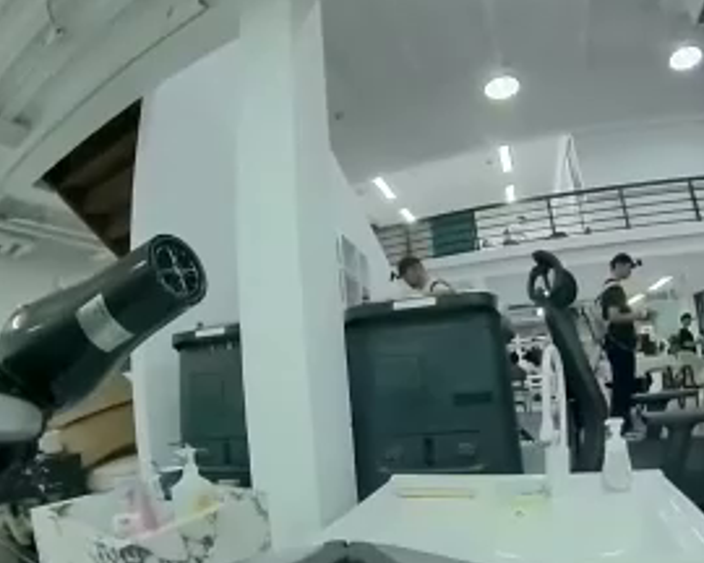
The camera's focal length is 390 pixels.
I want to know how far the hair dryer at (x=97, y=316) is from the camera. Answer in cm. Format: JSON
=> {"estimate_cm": 21}
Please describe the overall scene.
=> A white sink with a curved faucet and a pump bottle stands in the foreground, while a dark cylindrical device with a round grille at its end extends in from the left. Behind the sink are a white pillar and large dark lidded bins. Farther back, people wearing caps are present in a bright, spacious room with an upper level bordered by a railing.
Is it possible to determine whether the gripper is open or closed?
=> No, too little of the gripper is clearly visible to determine whether it is open or closed.
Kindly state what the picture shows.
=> The picture shows a white sink area in a large indoor space, with a dark cylindrical device at the left, large dark bins behind a pillar, and people in the background.
